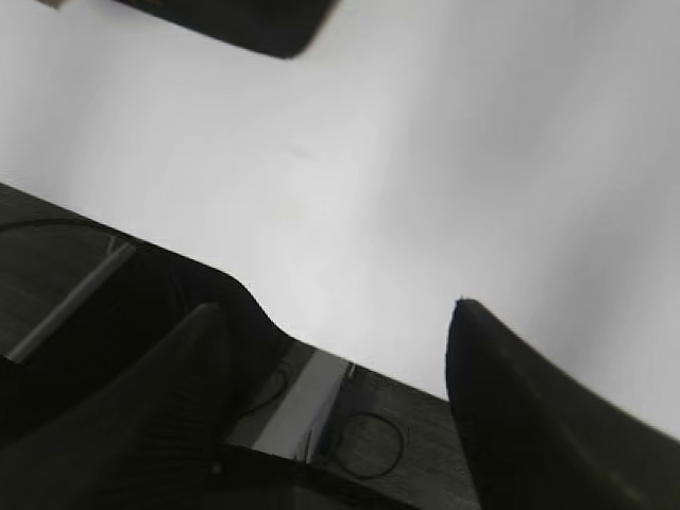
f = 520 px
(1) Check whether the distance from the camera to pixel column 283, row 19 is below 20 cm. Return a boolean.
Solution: false
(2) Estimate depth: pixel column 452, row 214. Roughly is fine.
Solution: about 0.30 m
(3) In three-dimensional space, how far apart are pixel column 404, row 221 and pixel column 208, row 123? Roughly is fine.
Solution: about 0.14 m
